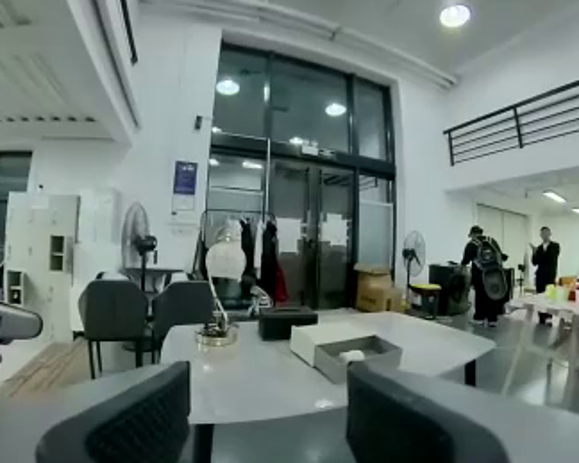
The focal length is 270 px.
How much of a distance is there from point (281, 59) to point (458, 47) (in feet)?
11.563

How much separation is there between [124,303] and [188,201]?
2.089 metres

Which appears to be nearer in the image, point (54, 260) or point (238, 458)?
point (238, 458)

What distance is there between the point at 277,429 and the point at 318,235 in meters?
3.255

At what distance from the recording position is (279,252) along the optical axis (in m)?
4.118

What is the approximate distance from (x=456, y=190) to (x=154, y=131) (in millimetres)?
5534

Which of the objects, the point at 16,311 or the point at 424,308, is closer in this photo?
the point at 16,311

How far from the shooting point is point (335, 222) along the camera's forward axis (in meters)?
4.498

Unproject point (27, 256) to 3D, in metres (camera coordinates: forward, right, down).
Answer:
(2.230, -2.892, 0.269)

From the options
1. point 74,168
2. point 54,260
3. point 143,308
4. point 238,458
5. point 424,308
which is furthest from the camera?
point 424,308

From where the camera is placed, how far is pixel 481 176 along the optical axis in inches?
175.02

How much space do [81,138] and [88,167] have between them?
414 millimetres

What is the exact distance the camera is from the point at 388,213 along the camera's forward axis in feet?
16.348

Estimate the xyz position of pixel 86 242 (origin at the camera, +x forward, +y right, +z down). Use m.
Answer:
(2.568, -2.269, 0.114)

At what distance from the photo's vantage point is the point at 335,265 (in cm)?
447.2

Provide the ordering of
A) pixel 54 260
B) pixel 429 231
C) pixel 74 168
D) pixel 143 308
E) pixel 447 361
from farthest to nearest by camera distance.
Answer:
pixel 429 231 > pixel 74 168 > pixel 54 260 > pixel 143 308 > pixel 447 361

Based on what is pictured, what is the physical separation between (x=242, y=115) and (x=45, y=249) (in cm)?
325.8

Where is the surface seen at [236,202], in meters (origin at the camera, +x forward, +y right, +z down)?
(3.848, -0.760, -0.415)

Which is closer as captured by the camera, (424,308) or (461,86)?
(424,308)

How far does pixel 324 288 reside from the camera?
438.0cm

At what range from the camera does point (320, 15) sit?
3883 mm

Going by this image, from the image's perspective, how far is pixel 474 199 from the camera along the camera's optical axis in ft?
18.214

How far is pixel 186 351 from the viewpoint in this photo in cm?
75.4
